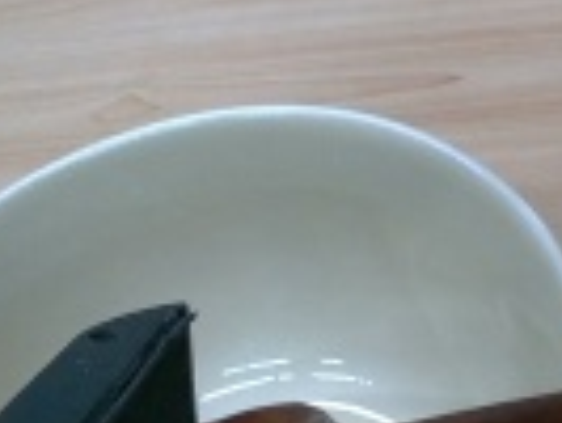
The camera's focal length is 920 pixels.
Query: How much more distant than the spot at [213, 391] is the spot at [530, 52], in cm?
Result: 7.3
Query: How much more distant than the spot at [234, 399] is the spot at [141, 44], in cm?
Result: 13.3
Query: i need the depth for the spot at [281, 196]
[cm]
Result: 16.6
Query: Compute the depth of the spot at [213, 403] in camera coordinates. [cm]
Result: 18.1
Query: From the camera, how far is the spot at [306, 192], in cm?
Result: 16.3
